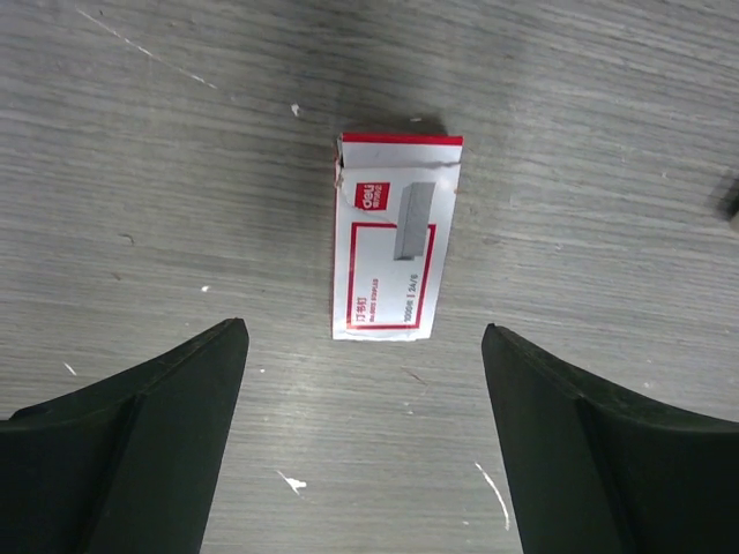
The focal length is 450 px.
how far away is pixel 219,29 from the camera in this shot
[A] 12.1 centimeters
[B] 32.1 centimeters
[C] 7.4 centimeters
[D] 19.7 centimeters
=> A
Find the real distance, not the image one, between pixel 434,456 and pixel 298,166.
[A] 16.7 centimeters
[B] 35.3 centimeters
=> A
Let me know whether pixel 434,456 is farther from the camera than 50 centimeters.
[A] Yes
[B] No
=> B
